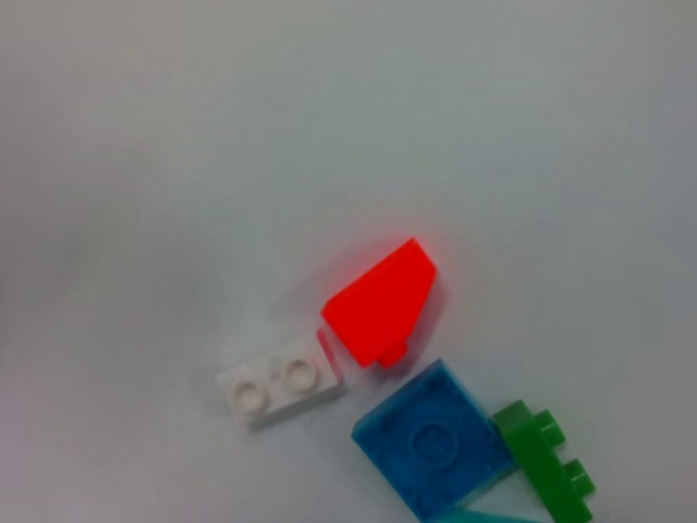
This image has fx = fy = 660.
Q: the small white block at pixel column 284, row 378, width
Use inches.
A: Looks like 0.6 in.
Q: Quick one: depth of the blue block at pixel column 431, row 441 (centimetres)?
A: The camera is 17.8 cm from the blue block at pixel column 431, row 441.
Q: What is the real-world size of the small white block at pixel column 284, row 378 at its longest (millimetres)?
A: Estimated 30 mm.
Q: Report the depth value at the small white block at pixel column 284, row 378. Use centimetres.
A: Close to 17.7 cm.
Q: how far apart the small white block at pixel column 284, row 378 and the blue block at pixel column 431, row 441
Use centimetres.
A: About 4.3 cm apart.
